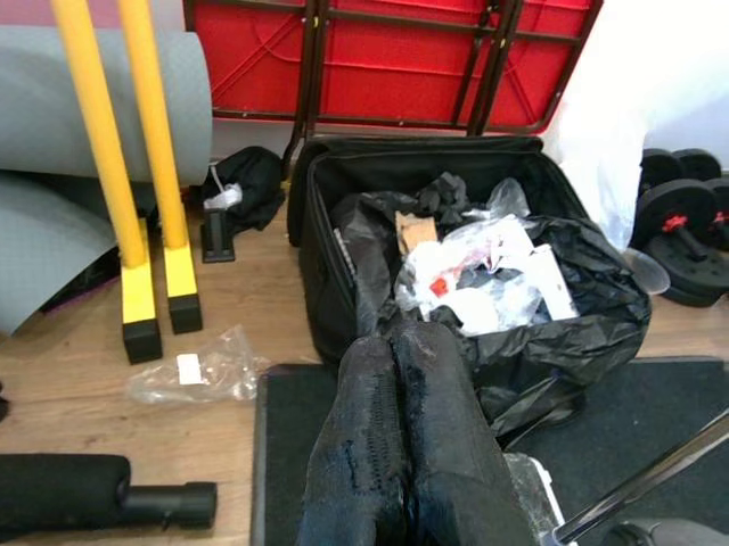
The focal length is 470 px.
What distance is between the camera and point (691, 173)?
1303 millimetres

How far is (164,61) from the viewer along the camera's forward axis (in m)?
0.746

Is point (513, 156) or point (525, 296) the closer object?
point (525, 296)

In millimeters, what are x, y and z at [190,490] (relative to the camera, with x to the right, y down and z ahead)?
(-230, 275, 574)

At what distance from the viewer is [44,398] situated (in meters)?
0.673

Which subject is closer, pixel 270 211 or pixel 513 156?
pixel 513 156

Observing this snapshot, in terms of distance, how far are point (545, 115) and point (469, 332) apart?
2.441 ft

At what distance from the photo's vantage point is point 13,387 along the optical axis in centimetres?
67.7

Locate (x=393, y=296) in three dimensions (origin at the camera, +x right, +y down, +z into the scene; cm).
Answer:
(3.0, 3.7, 70.9)

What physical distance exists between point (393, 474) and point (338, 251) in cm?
57.6

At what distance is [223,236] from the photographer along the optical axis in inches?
37.70

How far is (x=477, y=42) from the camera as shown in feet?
3.231

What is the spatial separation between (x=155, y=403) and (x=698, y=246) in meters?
1.203

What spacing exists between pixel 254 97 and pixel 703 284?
1076mm

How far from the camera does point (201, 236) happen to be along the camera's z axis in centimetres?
97.6

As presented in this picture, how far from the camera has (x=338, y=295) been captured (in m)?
0.630

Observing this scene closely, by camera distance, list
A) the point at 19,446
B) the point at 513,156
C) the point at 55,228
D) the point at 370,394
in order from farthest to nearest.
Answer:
the point at 513,156 > the point at 55,228 > the point at 19,446 > the point at 370,394

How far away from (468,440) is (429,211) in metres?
0.785

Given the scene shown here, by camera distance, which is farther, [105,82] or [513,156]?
[513,156]

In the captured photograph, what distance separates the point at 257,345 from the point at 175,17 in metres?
0.644

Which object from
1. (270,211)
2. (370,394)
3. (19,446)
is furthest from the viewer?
(270,211)

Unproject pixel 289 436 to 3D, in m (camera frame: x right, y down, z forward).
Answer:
(-0.126, 0.247, 0.691)

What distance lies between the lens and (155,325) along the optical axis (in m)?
0.736
